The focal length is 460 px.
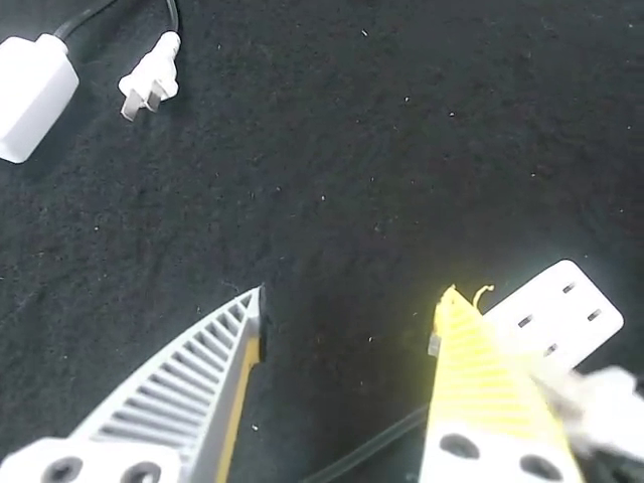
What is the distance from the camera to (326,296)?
178 mm

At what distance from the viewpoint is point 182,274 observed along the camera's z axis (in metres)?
0.177

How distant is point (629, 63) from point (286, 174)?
197 mm

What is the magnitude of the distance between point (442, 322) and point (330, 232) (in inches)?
3.64

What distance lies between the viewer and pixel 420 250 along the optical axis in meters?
0.189

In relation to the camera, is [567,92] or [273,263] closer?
[273,263]

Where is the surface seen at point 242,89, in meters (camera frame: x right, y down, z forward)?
(-0.032, -0.070, 0.220)

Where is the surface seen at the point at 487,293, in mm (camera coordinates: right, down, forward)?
(70, 23, 182)

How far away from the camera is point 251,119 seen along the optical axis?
212mm

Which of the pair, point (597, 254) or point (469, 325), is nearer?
point (469, 325)

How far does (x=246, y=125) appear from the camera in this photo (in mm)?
211

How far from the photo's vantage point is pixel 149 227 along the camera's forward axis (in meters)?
0.185

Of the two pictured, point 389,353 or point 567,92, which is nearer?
point 389,353

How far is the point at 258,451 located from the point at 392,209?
0.353 ft

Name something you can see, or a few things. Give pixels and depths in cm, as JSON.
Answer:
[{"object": "outlet socket", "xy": [553, 308], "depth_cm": 15.9}]

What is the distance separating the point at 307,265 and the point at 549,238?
104 millimetres

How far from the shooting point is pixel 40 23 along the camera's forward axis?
226mm

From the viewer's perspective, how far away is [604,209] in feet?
0.664
